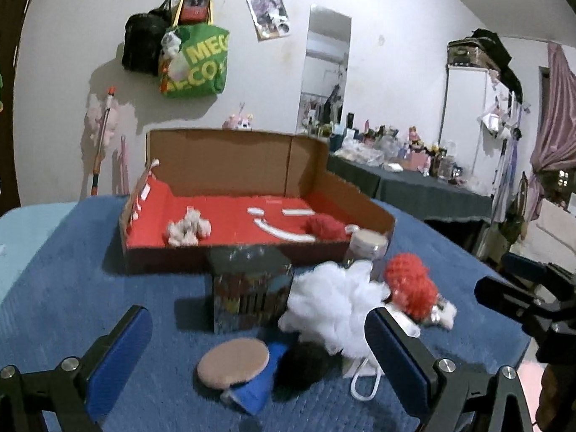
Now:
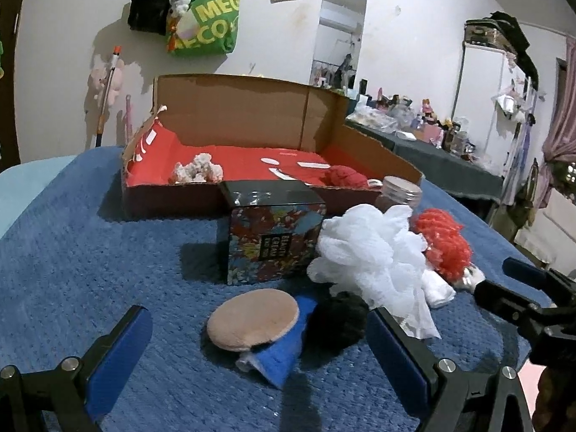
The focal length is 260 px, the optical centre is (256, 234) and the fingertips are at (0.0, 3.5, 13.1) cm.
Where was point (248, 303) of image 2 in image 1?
[229, 350]
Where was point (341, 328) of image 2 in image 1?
[302, 371]
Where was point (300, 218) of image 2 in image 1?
[272, 280]
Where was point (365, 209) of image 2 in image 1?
[329, 268]
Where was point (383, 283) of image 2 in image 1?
[342, 332]
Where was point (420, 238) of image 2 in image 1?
[380, 288]
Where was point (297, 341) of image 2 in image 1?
[269, 379]
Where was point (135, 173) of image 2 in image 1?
[133, 233]
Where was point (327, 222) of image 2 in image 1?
[296, 280]
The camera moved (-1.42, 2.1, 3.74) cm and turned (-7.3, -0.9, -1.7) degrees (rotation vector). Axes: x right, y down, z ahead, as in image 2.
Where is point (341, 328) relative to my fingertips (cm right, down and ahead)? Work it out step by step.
Match in image 1: (302, 371)
Lens distortion: noticeable, but triangulation still works here
Without the rotation = (302, 371) rotated by (7.3, 0.9, 1.7) degrees = (300, 333)
Shift in x = 300 - 341 = -41 px
Pixels from centre = 300 - 256 = 44 px
Depth = (focal length * move right - pixels from centre * move ahead) / shift = (260 * (-1.42) - 44 * 3.74) / (-41) = (-369.2 - 164.56) / (-41) = -533.76 / (-41) = 13.0 cm
Right of the camera ~ 4.6 cm
Down from the camera ~ 5.1 cm
From the fingertips = (right, down, depth) - fingertips = (4.6, 5.1, 13.0) - (0.0, 3.5, 13.1) = (4.6, 1.6, -0.1) cm
Between the fingers? maybe
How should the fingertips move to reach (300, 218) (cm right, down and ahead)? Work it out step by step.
Match in image 1: (272, 280)
Lens distortion: small
Without the rotation = (272, 280) rotated by (7.3, 0.9, 1.7) degrees = (275, 247)
Shift in y = 247 - 218 = 29 px
Pixels from centre = 247 - 234 = 13 px
Depth = (focal length * move down - pixels from centre * move ahead) / shift = (260 * 2.1 - 13 * 3.74) / 29 = (546 - 48.62) / 29 = 497.38 / 29 = 17.2 cm
Right of the camera = (x - centre x) * depth / focal length = (300 - 256) * 17.2 / 260 = 2.9 cm
Down from the camera = (y - centre y) * depth / focal length = (218 - 234) * 17.2 / 260 = -1.1 cm
From the fingertips = (right, down, depth) - fingertips = (2.9, -1.1, 17.2) - (0.0, 3.5, 13.1) = (2.9, -4.6, 4.1) cm
Between the fingers? no
